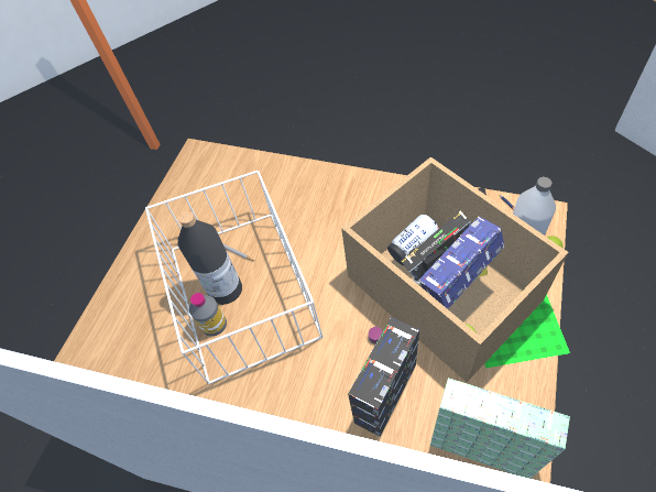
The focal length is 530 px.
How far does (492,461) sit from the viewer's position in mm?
1051

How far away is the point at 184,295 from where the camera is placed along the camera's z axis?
138.9cm

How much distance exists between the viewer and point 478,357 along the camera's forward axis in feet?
3.554

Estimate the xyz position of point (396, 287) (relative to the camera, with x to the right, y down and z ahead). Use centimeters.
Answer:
(15.3, 9.3, 116.0)

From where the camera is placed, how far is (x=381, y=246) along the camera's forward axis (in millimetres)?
1370

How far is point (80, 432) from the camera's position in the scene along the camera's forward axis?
1.165 meters

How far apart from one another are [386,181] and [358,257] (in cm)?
39.7

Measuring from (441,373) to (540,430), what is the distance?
0.364 meters

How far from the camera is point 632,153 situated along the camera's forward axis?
246.0cm

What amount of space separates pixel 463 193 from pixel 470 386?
510 mm

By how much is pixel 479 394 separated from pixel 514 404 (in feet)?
0.201

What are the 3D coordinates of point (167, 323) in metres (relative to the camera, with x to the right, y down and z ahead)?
(-0.394, 0.192, 1.358)

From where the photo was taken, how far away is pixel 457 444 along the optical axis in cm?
103.9

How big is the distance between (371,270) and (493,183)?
57.04 inches

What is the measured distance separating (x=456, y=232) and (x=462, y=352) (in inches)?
10.28

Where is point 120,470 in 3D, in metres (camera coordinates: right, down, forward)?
(-0.713, 0.779, 1.906)

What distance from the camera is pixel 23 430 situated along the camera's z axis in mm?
2025

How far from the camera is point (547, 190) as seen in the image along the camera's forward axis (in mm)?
1099
